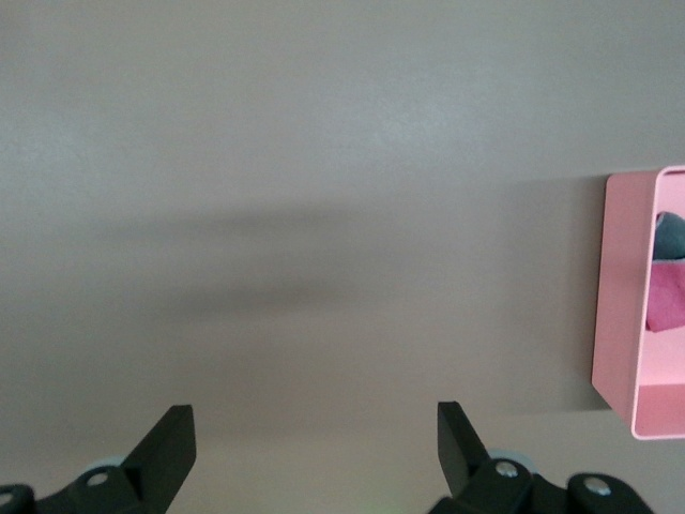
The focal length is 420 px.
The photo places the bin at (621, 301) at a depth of 506 millimeters.
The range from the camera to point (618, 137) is 514 millimeters.
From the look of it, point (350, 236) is 547 millimeters from the camera.
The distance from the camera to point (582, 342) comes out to 577 millimeters.
